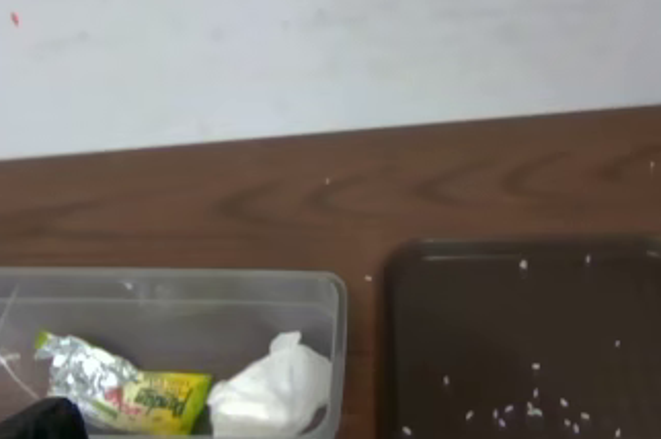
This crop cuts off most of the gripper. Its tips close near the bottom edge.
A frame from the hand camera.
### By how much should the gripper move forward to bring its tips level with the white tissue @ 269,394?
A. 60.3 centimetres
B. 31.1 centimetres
B.

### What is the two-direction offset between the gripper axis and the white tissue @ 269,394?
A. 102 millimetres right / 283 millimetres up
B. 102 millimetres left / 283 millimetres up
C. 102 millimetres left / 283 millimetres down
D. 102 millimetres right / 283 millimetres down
C.

